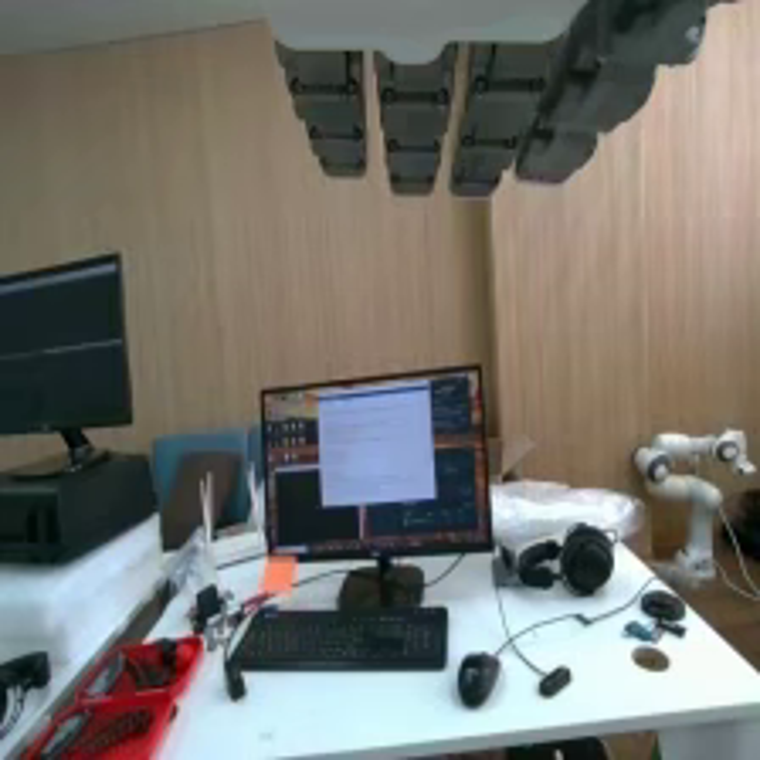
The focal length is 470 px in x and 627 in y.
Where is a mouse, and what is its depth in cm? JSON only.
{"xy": [476, 680], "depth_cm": 78.9}
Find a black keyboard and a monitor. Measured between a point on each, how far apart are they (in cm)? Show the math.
Black keyboard: pixel (340, 639), depth ≈ 95.4 cm
Monitor: pixel (378, 459), depth ≈ 110.2 cm
Offset in the image plane ≈ 27.1 cm
Depth offset = 110.2 - 95.4 = 14.8 cm
Straight-line distance = √(offset in the image plane² + depth offset²) = √(27.1² + 14.8²) = 30.9 cm
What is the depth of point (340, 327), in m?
2.74
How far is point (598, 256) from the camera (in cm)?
249.2
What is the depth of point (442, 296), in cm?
272.3
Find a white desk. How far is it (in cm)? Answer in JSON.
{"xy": [340, 704], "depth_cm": 81.9}
